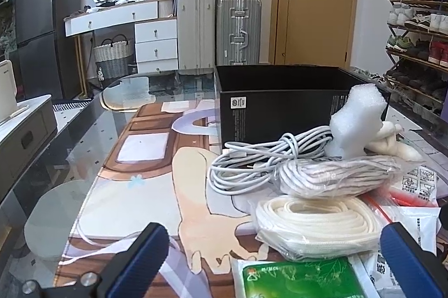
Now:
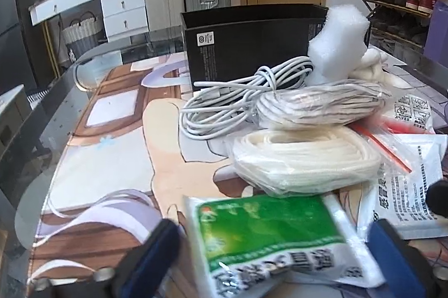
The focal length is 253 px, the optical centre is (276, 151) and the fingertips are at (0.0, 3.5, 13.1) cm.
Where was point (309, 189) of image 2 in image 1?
[321, 256]
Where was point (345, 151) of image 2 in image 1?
[353, 223]
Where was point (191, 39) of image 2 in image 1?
[225, 101]
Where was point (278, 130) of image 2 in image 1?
[297, 197]
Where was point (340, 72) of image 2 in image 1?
[356, 145]
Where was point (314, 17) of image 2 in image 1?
[338, 88]
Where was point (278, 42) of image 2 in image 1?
[303, 110]
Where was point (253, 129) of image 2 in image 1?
[274, 192]
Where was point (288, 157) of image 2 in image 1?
[304, 228]
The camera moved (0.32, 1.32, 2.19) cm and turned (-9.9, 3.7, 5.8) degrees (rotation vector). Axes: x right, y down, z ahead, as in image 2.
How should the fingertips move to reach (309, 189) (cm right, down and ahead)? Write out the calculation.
Same point in image 1: (321, 256)
Lens distortion: too large to triangulate
Depth ≈ 11.7 cm
Right of the camera = (x − centre x) × depth / focal length = (309 − 276) × 11.7 / 253 = 1.5 cm
Down from the camera = (y − centre y) × depth / focal length = (189 − 151) × 11.7 / 253 = 1.8 cm
From the fingertips = (right, down, depth) − fingertips = (1.5, 1.8, 11.7) − (0.0, 3.5, 13.1) = (1.5, -1.7, -1.4) cm
Is that point where the fingertips would close? no
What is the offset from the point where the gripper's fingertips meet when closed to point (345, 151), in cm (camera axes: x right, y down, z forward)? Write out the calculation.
Same point in image 1: (353, 223)
Lens distortion: too large to triangulate
Depth ≈ 13.8 cm
Right of the camera = (x − centre x) × depth / focal length = (345 − 276) × 13.8 / 253 = 3.8 cm
Down from the camera = (y − centre y) × depth / focal length = (151 − 151) × 13.8 / 253 = 0.0 cm
From the fingertips = (right, down, depth) − fingertips = (3.8, 0.0, 13.8) − (0.0, 3.5, 13.1) = (3.8, -3.5, 0.7) cm
Is that point where the fingertips would close? no
